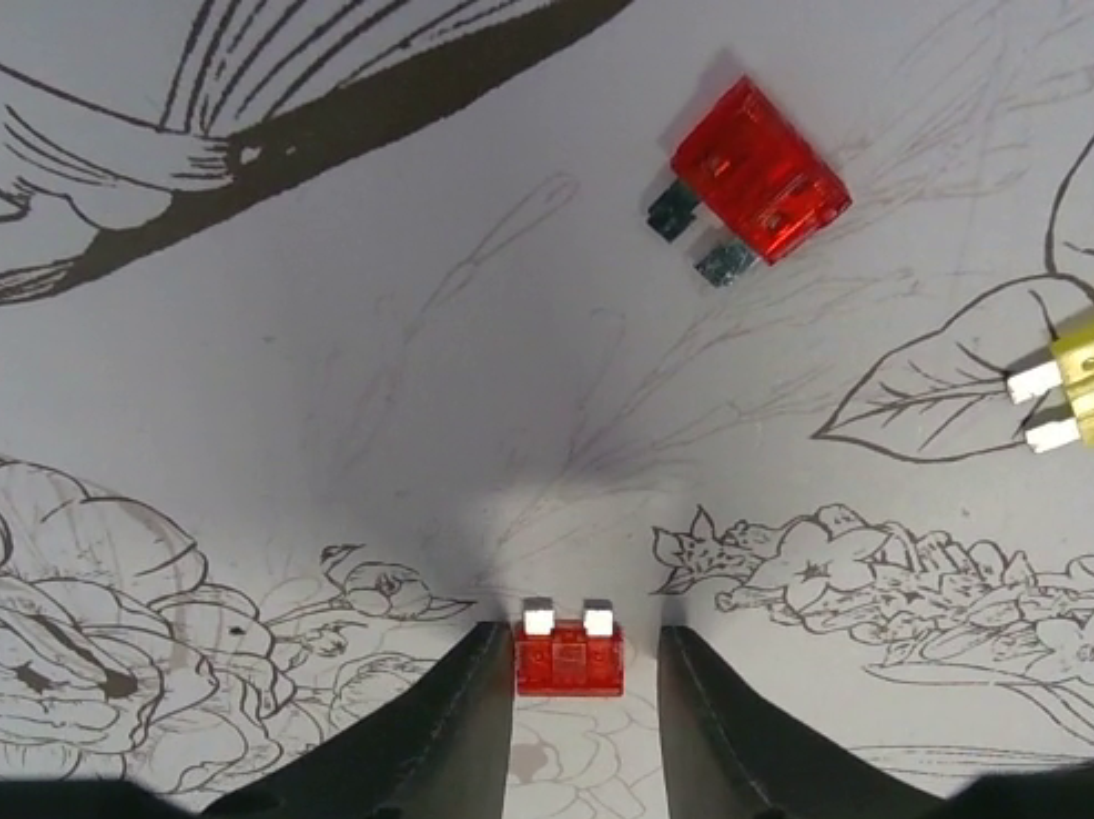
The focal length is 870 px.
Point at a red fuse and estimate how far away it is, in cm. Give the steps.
Location: (746, 165)
Edges: (686, 138), (795, 247)
Span in the image = sqrt((795 - 686)^2 + (247 - 138)^2) = 154 px
True span ≈ 1.8 cm
Depth = focal length * true span / span in the image = 870 * 1.8 / 154 = 10.2 cm
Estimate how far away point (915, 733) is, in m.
0.167
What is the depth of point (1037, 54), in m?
0.092
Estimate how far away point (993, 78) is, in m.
0.094
